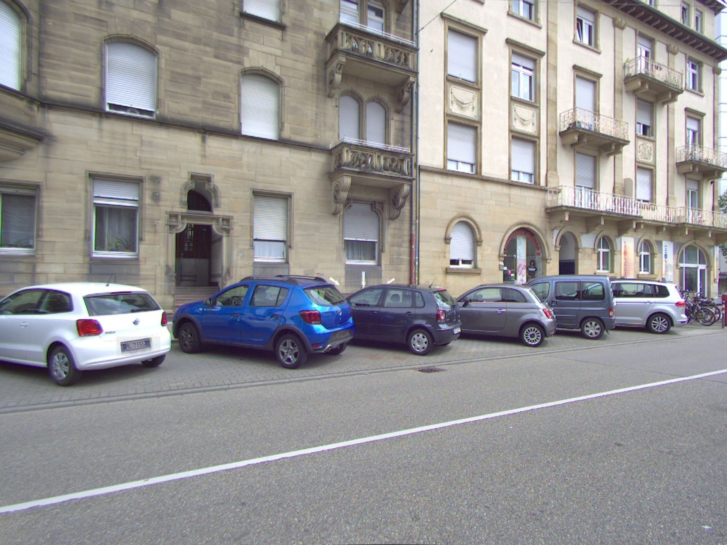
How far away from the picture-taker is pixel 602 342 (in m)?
11.7

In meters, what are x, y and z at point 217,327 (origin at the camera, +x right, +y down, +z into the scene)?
(-2.87, 1.05, 9.05)

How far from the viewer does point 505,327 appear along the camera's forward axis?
447 inches

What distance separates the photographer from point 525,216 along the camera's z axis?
1954 centimetres

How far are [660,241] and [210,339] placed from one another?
2535cm

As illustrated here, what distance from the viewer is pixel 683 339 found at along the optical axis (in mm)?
11946

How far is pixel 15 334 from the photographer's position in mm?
7414

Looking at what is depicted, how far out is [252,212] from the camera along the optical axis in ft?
46.8

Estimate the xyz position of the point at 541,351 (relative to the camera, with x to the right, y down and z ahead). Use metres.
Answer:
(4.14, 1.77, 10.12)

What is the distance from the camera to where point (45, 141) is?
1172 centimetres

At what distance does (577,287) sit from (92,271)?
1330cm

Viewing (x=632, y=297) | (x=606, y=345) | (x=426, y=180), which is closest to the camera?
(x=606, y=345)

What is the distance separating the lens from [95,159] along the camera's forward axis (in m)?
12.2

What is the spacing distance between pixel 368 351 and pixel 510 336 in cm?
457

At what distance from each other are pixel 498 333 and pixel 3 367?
1089cm

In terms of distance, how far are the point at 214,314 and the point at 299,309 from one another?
197 centimetres

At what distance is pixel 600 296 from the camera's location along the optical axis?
12183 millimetres

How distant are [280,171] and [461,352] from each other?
8244 millimetres

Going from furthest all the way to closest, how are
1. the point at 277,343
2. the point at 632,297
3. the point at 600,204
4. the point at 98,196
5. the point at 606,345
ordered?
1. the point at 600,204
2. the point at 632,297
3. the point at 98,196
4. the point at 606,345
5. the point at 277,343

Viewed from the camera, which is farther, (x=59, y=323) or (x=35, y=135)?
(x=35, y=135)

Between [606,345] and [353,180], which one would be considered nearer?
[606,345]

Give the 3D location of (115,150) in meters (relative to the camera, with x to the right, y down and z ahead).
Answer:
(-6.61, -3.13, 12.41)

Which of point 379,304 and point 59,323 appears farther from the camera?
point 379,304
